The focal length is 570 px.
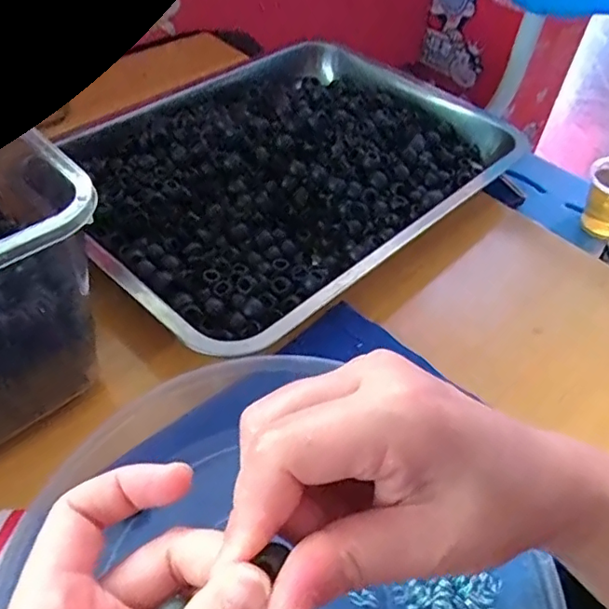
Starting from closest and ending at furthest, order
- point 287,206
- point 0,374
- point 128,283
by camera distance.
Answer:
point 0,374 < point 128,283 < point 287,206

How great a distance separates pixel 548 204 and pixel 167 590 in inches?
25.37

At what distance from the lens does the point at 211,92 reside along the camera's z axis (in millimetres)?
513

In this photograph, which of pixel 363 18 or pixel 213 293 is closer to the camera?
pixel 213 293

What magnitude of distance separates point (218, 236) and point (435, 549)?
30.2 cm

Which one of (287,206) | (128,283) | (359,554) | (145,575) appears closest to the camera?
(359,554)

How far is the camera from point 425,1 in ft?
4.262

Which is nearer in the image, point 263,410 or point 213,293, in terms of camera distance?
point 263,410

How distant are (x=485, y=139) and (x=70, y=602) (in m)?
0.509

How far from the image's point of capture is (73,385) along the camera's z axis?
0.314 metres

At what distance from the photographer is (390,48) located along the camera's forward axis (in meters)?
1.427

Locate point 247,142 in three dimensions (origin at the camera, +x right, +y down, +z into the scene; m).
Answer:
(-0.046, -0.130, 0.454)

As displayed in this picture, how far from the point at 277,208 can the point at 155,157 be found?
103 millimetres

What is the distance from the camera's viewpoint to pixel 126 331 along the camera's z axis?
41.0 cm

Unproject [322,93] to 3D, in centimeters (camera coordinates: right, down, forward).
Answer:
(1.6, -19.0, 50.9)

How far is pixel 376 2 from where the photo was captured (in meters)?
1.464

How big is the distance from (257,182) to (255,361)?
188 millimetres

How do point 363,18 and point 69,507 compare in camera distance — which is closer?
point 69,507

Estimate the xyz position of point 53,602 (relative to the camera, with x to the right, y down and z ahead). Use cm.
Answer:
(-7.0, 8.3, 15.8)

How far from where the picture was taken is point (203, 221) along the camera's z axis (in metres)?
0.422

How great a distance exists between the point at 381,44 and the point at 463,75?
0.330 m

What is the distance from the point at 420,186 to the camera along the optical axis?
45.7 cm

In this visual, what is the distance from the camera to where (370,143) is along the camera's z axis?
0.464 metres
